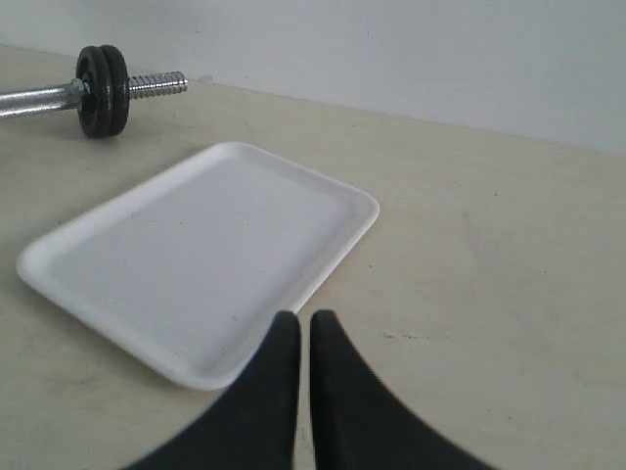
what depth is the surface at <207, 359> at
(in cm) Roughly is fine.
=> 31 centimetres
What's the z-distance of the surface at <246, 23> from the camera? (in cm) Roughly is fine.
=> 63 centimetres
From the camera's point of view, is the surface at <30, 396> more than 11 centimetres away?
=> yes
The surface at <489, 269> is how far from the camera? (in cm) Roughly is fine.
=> 42 centimetres
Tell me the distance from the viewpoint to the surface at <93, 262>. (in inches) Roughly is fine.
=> 14 inches
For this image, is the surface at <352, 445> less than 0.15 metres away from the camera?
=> yes
